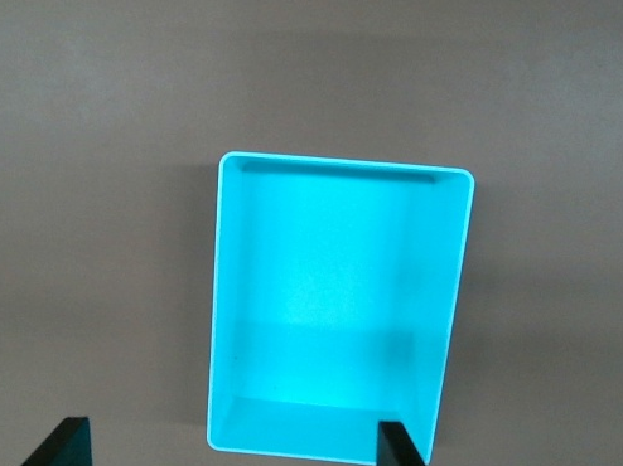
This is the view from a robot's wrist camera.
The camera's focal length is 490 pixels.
Figure out whether the bin near (228,328) lies left or right of the hand.

left

How far is the bin near (228,328) from where the picture was taken, in centimetres? Roughly is fine.

54

